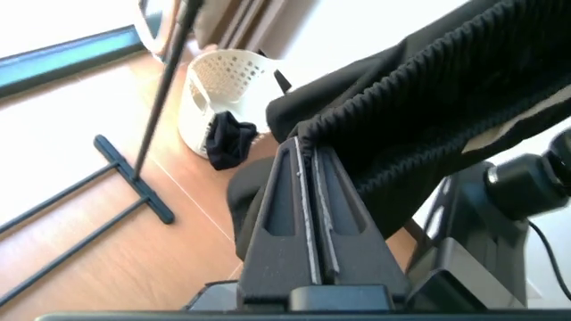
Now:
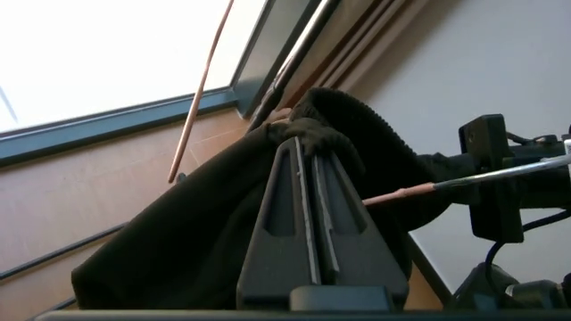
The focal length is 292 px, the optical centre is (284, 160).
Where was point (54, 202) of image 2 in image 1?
out of view
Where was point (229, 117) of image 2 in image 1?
[144, 61]
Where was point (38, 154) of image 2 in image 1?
out of view
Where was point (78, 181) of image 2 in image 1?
out of view
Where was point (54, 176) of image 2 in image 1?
out of view
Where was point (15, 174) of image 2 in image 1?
out of view
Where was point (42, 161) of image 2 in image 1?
out of view
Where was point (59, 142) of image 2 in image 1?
out of view
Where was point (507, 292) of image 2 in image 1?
[492, 175]
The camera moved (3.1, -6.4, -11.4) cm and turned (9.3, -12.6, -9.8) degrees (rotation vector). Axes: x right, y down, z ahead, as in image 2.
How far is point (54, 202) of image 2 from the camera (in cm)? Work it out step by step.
In image 1: out of view, so can't triangulate
Depth by eye ≈ 103.1 cm
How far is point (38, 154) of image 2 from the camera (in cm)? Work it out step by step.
In image 1: out of view, so can't triangulate
Depth by eye ≈ 109.0 cm
